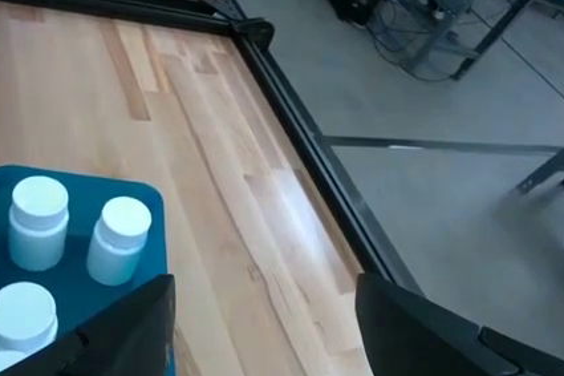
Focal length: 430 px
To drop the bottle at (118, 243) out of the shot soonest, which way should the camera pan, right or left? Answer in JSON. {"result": "right"}
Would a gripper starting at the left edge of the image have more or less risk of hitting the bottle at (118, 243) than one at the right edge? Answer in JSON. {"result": "more"}
